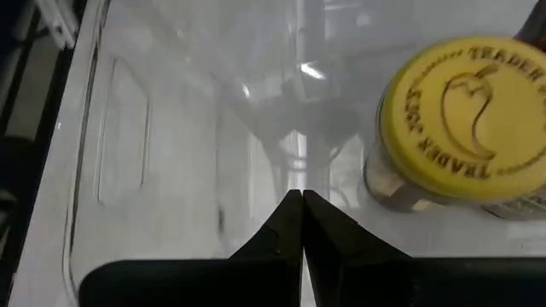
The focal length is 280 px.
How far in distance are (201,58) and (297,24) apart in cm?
8.8

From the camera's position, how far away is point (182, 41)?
25.5cm

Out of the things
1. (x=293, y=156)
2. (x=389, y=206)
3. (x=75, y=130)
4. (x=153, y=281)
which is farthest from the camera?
(x=75, y=130)

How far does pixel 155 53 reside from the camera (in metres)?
0.260

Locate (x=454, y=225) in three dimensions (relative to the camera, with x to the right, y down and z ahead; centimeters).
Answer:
(10.7, 4.3, 16.7)

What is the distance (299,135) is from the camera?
0.205m

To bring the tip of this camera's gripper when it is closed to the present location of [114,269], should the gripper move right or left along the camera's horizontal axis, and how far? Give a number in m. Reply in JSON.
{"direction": "left", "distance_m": 0.031}

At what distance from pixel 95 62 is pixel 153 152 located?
0.425 feet

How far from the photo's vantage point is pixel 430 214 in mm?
171

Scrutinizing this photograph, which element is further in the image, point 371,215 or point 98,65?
point 98,65

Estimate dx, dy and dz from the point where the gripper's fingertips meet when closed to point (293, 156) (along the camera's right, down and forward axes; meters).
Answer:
(0.001, -0.017, 0.093)

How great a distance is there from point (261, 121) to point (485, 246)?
0.539 feet

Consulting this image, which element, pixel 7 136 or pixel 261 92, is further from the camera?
pixel 7 136

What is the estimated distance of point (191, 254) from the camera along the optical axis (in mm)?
203

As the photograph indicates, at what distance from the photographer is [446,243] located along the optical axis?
6.50 inches

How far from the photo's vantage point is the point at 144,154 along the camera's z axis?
9.24 inches

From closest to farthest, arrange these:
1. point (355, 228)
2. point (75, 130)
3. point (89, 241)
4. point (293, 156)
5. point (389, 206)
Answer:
point (355, 228)
point (389, 206)
point (293, 156)
point (89, 241)
point (75, 130)

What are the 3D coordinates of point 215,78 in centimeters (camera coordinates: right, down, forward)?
(-5.2, -6.5, 23.6)

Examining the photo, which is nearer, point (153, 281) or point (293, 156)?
point (153, 281)

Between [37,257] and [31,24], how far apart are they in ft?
0.867

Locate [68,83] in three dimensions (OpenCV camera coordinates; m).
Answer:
(-0.213, -0.072, 0.280)

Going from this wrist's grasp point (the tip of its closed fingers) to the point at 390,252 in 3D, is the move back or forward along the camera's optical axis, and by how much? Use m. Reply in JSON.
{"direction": "back", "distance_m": 0.048}

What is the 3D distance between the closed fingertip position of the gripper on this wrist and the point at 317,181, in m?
0.086

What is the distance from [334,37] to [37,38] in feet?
1.082

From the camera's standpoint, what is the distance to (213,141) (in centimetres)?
22.1

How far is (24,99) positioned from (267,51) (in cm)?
26.7

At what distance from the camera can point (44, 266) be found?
0.231 meters
